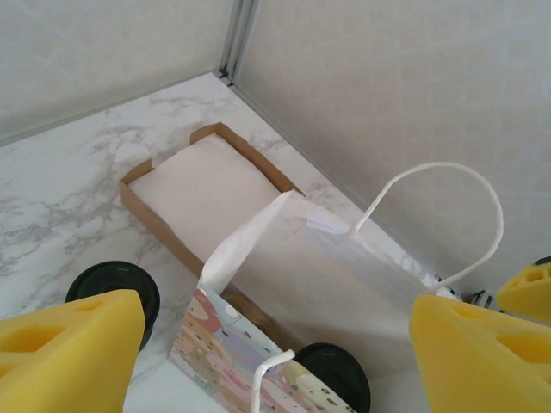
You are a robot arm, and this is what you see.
**Question:** Fingertips to the bag located at column 284, row 259: how far? Give it in centimeters. Roughly is fine. Tell me briefly.
**Answer:** 25 cm, roughly.

